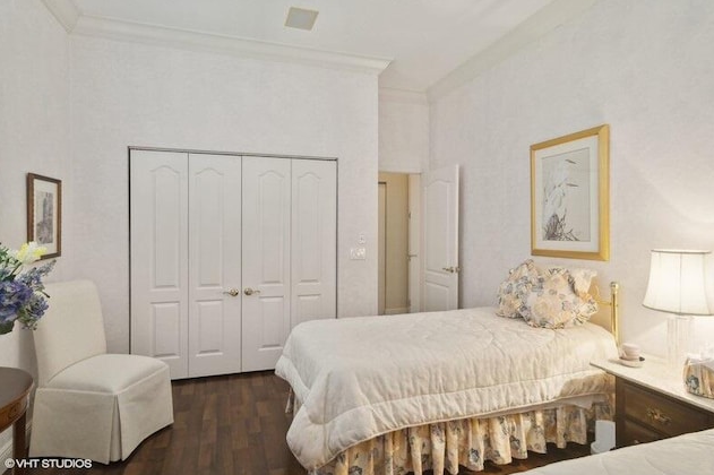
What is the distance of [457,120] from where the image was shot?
4.32 meters

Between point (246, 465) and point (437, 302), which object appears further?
point (437, 302)

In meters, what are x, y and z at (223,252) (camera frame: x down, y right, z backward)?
(0.14, -1.22, -3.66)

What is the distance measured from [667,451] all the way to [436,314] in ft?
5.94

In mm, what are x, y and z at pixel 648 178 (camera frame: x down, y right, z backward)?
(-361, 1774, -2451)

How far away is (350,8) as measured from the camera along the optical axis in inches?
121

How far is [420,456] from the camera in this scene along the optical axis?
6.89 ft

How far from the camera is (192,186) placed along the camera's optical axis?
11.7 feet

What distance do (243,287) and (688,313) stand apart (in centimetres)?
319

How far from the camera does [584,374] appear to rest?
7.79 feet

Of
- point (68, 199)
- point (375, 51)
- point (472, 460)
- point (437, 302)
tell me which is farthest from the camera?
point (437, 302)

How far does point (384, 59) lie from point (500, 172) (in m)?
1.59

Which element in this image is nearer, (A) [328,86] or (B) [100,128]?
(B) [100,128]

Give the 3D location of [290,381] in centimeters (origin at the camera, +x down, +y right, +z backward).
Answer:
(89, -41, -249)

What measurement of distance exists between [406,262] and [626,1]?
426 centimetres

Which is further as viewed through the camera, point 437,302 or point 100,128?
point 437,302

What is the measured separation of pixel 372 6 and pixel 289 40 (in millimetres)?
897

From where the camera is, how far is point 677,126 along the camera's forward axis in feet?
7.52

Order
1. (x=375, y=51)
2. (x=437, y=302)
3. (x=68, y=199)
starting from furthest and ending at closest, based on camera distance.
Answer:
(x=437, y=302) > (x=375, y=51) > (x=68, y=199)

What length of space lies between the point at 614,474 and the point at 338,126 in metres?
3.51

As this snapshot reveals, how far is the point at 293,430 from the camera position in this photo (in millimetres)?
1972

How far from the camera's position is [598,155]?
2.77m

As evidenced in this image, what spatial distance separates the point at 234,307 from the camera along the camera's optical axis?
3.70 metres
